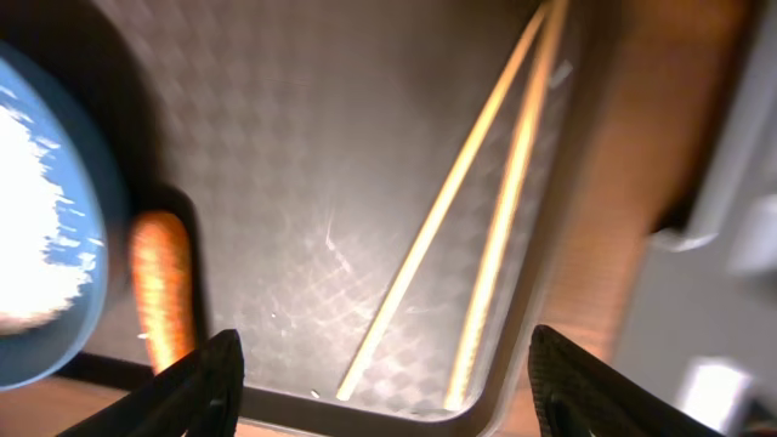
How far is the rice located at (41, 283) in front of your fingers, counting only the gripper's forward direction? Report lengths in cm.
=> 12.7cm.
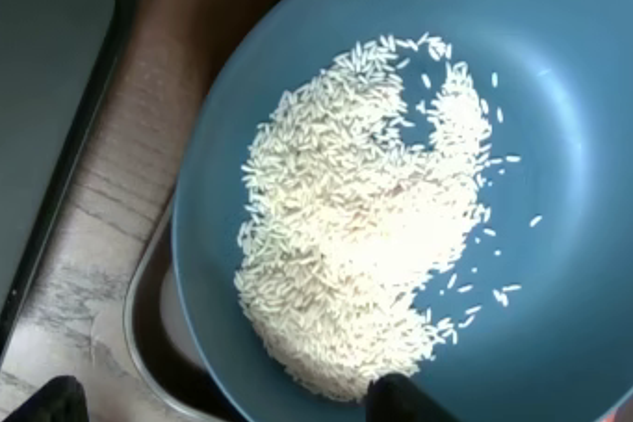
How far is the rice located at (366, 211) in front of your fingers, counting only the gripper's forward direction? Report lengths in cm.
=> 14.7cm.
